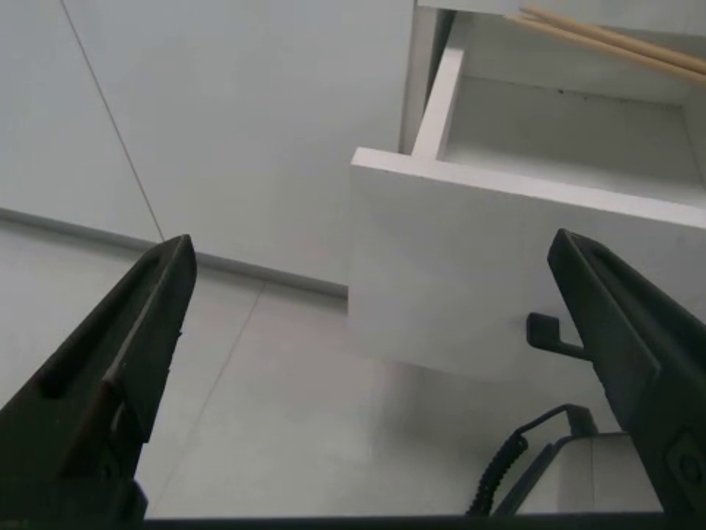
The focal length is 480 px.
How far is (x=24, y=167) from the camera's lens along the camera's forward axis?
2.358ft

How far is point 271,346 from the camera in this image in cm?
79.0

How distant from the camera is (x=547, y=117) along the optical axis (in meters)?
0.619

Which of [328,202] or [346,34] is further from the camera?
[328,202]

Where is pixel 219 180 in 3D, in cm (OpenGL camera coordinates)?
(-17.7, 11.1, -64.1)

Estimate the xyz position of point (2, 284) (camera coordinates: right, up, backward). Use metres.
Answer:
(-0.634, -0.036, -0.858)

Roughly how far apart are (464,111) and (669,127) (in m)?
0.250

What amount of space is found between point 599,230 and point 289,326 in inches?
23.60

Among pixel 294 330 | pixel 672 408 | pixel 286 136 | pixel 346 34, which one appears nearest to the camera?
pixel 672 408

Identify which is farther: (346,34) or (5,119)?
(5,119)

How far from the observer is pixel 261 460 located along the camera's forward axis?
68.0 cm

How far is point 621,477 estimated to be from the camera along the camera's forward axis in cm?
45.3

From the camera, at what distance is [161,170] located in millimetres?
653

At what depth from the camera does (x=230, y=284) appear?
2.835ft

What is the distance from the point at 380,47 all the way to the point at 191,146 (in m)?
0.277

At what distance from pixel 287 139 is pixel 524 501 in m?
0.466

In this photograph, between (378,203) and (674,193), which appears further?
(674,193)

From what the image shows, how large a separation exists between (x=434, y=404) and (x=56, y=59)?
0.670m

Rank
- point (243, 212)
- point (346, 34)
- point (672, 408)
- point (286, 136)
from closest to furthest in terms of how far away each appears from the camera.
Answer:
point (672, 408) < point (346, 34) < point (286, 136) < point (243, 212)

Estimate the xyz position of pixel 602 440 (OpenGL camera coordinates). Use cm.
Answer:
(24.3, -17.2, -48.3)

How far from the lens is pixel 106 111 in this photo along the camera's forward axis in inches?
23.73

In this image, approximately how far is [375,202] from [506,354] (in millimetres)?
170

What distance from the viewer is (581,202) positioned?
27.2cm
